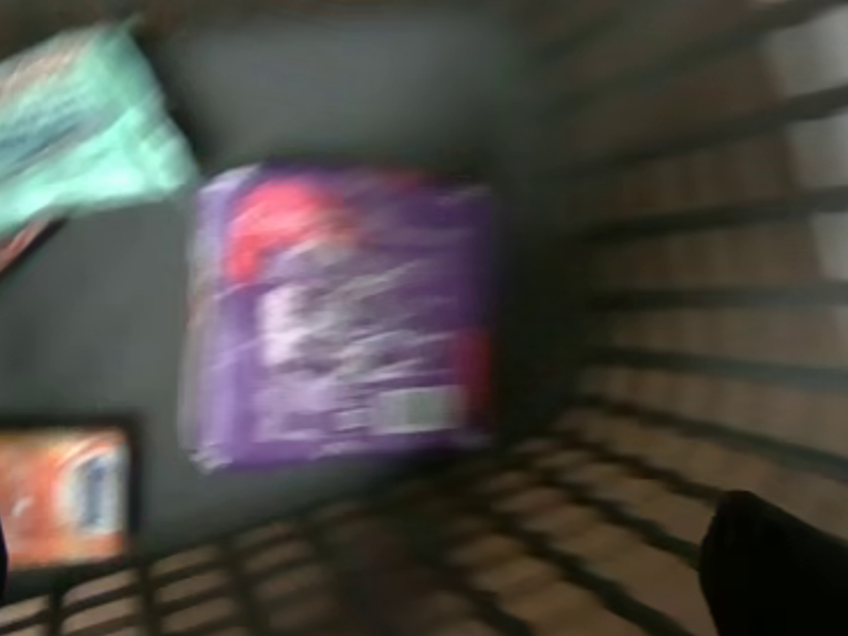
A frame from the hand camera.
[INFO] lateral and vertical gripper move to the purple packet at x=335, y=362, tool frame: Left: 0.6 cm / down: 10.0 cm.
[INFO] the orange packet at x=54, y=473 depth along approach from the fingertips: 16.6 cm.
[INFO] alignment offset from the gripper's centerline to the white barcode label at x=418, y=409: Right: 3.0 cm / down: 12.4 cm.
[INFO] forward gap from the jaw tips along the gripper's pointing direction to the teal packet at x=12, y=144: 20.4 cm.
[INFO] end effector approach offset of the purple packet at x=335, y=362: 19.2 cm.
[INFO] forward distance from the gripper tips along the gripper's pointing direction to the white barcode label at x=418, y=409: 19.3 cm.
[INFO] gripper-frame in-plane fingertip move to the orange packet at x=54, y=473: Left: 12.1 cm / down: 13.8 cm.
